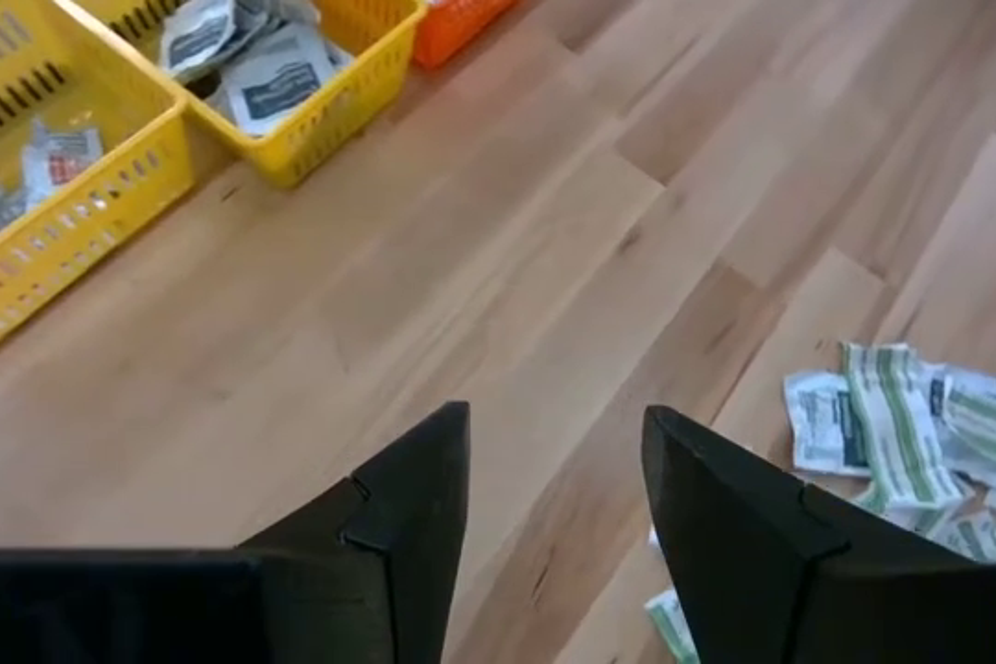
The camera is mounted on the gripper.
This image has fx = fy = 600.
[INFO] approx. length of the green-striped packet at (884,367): 7.7 cm
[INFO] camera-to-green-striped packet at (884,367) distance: 29.1 cm
